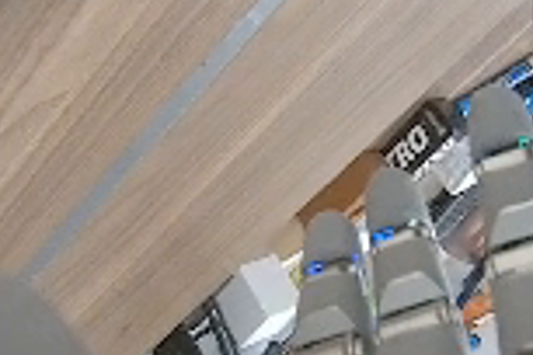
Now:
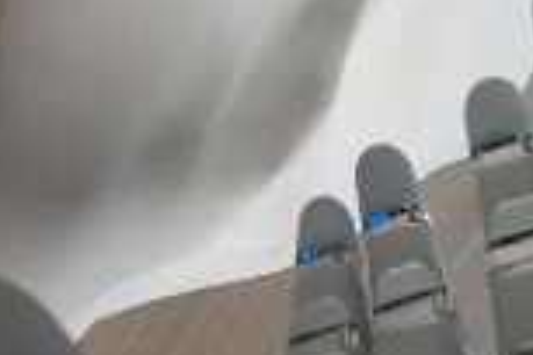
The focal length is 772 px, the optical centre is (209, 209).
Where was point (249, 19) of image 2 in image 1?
out of view
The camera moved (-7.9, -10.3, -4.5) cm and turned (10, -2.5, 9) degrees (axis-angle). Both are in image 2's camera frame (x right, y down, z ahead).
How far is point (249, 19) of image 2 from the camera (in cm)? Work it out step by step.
Match in image 1: out of view, so can't triangulate
Depth ~ 19.0 cm
